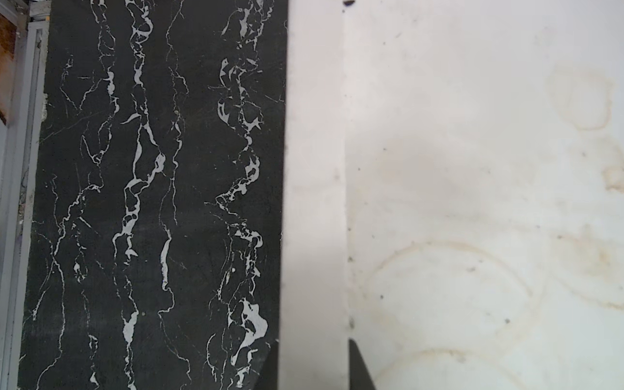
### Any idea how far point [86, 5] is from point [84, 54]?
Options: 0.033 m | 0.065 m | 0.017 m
0.065 m

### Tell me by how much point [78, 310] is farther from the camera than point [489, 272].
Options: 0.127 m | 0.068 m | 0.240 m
0.240 m

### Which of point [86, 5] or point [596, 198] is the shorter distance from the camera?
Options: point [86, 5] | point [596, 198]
point [596, 198]

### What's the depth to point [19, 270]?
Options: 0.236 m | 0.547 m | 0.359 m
0.359 m

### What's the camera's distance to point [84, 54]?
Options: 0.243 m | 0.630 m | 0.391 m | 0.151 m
0.391 m

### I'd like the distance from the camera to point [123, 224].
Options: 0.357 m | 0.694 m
0.357 m

